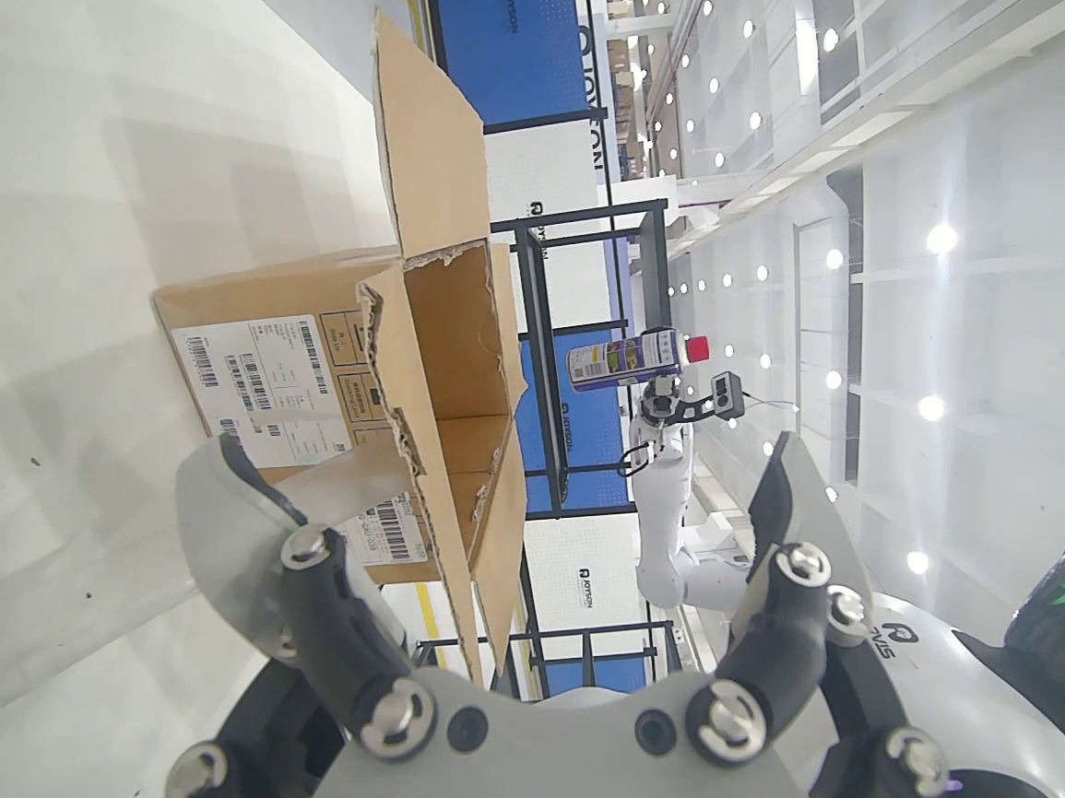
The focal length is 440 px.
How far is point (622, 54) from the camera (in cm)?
603.0
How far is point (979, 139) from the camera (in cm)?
343.0
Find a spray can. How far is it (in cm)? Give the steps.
Position in the image: (649, 355)
Endpoints: (568, 372), (707, 342)
Apparent span = √((707 − 568)² + (372 − 342)²) = 142 px
True span ≈ 19.4 cm
Depth = focal length × true span ÷ apparent span = 440 × 19.4 ÷ 142 = 60.1 cm
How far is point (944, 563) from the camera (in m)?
4.06
